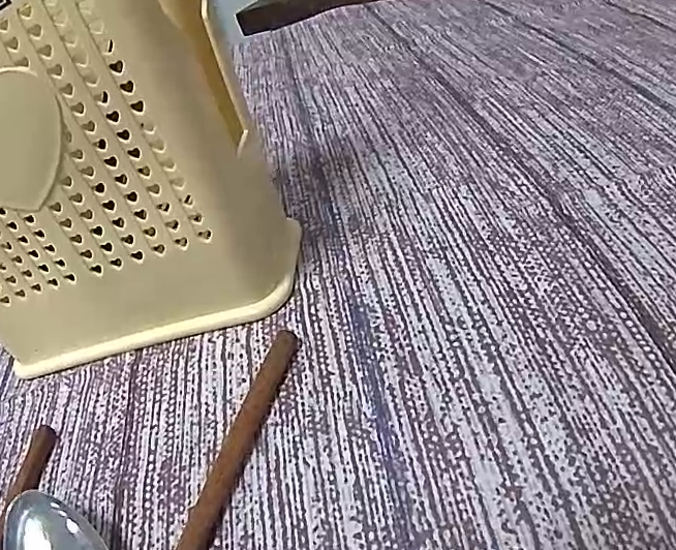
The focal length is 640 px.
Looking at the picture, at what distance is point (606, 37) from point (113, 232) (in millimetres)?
317

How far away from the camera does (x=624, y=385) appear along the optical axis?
0.502ft

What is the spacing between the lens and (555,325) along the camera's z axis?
0.18 m

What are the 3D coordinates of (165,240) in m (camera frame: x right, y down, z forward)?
(-0.058, -0.013, 0.210)

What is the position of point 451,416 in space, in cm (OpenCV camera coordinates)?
(3.0, 3.7, 16.5)

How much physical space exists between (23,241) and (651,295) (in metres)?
0.21

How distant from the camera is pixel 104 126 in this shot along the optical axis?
183mm

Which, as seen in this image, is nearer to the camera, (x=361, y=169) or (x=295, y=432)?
(x=295, y=432)

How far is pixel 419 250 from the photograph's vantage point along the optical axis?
0.23m

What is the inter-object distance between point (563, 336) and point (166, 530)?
0.416 ft

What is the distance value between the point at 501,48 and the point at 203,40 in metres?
0.24

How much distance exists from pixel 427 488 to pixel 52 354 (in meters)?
0.17

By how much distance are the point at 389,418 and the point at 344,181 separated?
0.476ft

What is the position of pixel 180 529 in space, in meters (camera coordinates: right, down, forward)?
(-0.045, 0.069, 0.162)

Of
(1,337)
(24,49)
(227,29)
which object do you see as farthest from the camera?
(227,29)

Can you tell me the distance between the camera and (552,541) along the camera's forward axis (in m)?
0.13

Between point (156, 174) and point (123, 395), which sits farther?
point (123, 395)

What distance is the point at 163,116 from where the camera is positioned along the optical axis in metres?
0.18

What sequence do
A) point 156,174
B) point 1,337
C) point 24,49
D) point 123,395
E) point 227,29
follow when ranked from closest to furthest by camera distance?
point 24,49 → point 156,174 → point 123,395 → point 1,337 → point 227,29

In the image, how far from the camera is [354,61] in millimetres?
433

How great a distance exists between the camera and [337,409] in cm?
18.0

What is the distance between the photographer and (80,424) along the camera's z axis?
21.4 centimetres

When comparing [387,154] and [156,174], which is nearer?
[156,174]
